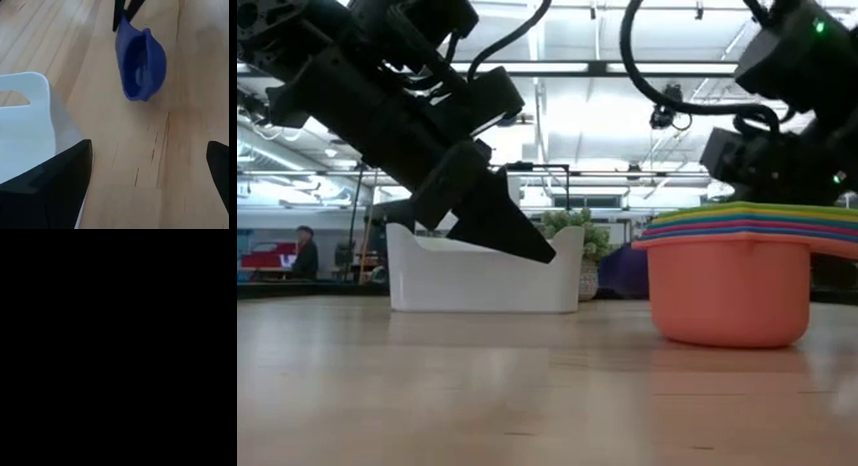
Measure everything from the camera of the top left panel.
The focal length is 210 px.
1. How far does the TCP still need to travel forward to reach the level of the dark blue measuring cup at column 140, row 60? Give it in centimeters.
approximately 7.1 centimeters
